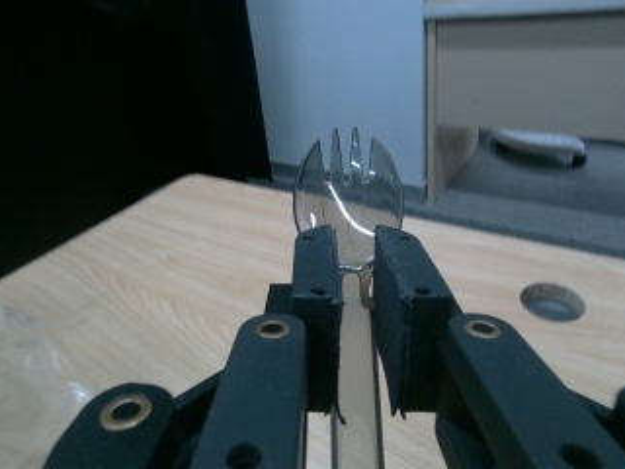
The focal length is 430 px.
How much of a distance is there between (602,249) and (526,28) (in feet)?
2.281

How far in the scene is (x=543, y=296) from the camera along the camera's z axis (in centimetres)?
36.4

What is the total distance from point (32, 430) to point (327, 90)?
157.1 cm

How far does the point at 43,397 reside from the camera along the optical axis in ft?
0.818

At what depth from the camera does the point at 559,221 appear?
4.694ft

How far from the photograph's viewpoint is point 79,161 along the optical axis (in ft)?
4.850

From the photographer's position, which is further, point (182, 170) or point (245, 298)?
point (182, 170)

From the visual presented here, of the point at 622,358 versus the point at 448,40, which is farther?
the point at 448,40

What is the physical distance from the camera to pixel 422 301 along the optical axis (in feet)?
0.243

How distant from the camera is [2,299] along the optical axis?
477mm

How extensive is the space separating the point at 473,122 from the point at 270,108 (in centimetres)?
85.2

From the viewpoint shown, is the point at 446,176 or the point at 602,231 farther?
the point at 446,176

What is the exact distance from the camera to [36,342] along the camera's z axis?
0.858 ft

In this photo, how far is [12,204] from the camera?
1344 millimetres

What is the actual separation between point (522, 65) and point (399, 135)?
1.539ft

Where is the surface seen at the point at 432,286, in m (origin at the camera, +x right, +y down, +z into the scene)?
(0.022, 0.009, 0.078)

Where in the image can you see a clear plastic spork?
[350,190]

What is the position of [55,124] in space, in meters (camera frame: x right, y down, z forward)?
(-0.837, -0.360, 1.386)
